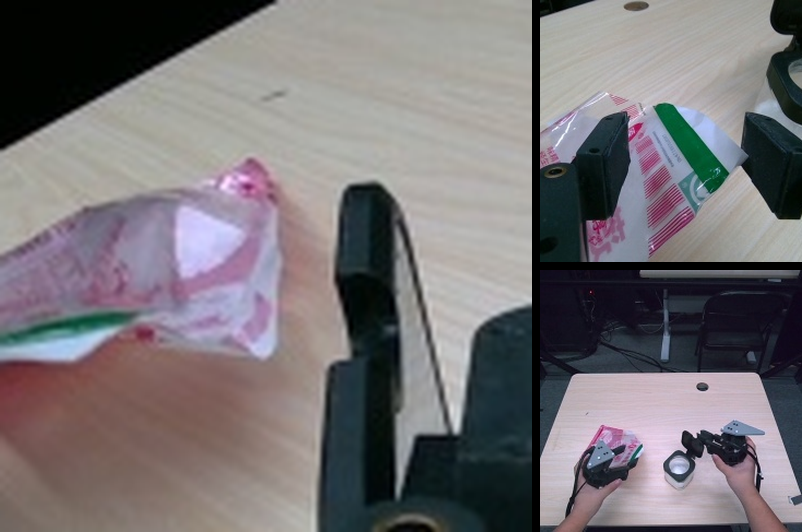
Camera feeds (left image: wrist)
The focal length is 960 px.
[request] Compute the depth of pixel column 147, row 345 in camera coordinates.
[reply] 15.6 inches
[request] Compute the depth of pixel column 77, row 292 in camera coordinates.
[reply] 13.6 inches
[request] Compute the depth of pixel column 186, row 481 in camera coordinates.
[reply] 12.9 inches
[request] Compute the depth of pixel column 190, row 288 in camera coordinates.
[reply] 12.6 inches
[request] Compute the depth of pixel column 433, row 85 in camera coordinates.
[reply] 19.6 inches
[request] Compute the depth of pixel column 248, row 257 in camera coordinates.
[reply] 13.1 inches
